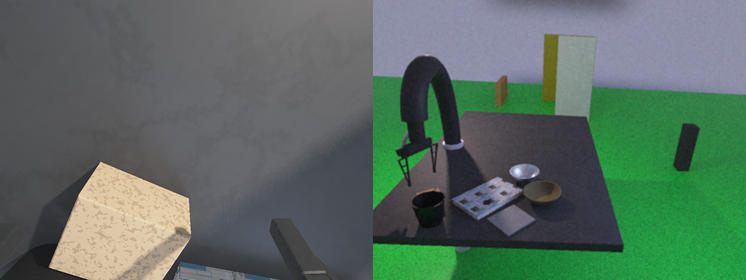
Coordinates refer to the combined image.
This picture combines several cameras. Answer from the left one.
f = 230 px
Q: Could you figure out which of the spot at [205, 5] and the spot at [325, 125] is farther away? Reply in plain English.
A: Looks like the spot at [325, 125].
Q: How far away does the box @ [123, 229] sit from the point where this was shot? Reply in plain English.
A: I'd estimate 5.1 inches.
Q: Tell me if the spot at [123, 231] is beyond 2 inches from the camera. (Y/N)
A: Y.
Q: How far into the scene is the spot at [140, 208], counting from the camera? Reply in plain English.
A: Its depth is about 5.3 inches.
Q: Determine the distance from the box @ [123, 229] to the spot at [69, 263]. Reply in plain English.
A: About 1.7 inches, straight-line.
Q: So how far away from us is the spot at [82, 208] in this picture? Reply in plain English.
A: It's roughly 4.8 inches from the lens.
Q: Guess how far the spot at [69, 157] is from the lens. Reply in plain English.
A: 6.0 inches, roughly.
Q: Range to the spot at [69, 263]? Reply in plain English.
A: It's 5.4 inches away.
